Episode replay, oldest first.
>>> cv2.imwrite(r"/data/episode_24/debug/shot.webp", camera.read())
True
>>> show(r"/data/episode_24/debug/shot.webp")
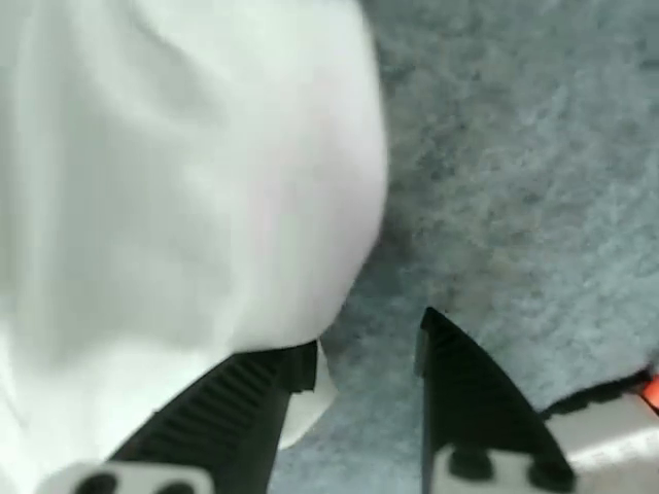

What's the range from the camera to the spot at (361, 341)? 0.125 m, roughly.
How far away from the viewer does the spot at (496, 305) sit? About 0.127 m from the camera.
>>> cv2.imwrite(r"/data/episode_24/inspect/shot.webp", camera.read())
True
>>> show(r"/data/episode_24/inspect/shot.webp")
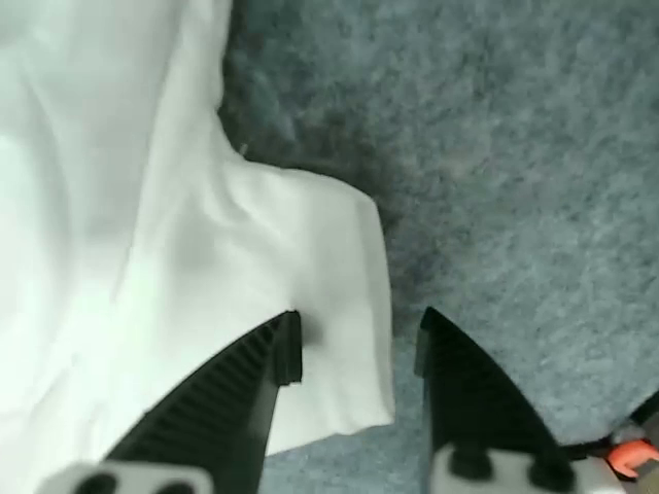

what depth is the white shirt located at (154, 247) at Around 0.120 m.
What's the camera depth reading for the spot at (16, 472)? That's 0.170 m.
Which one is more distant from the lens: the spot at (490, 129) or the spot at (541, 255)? I'd go with the spot at (541, 255).
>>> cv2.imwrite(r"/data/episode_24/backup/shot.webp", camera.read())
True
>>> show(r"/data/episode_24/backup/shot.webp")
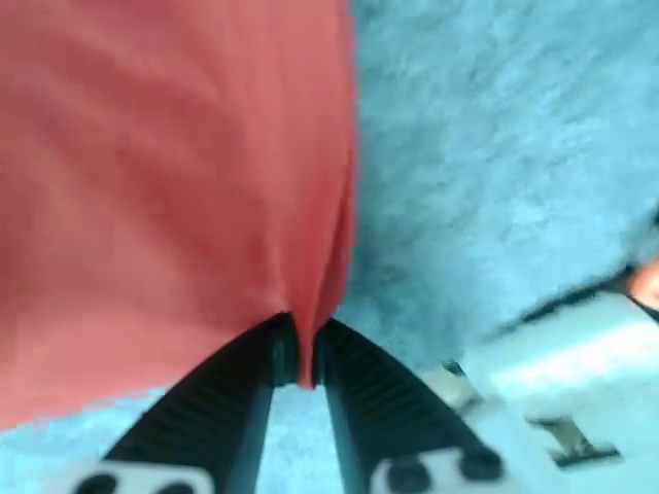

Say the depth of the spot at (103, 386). I'd estimate 0.120 m.
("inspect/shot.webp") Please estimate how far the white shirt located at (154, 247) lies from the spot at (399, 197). Best guess: 0.066 m.
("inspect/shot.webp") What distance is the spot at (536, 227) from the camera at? 0.138 m from the camera.
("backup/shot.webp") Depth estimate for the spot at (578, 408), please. 0.158 m.
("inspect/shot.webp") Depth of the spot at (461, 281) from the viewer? I'd estimate 0.146 m.
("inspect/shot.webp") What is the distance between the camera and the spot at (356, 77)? The depth is 0.108 m.
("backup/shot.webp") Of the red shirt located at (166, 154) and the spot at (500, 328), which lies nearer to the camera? It looks like the red shirt located at (166, 154) is nearer.
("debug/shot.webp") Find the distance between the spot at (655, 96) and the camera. 0.098 m or so.
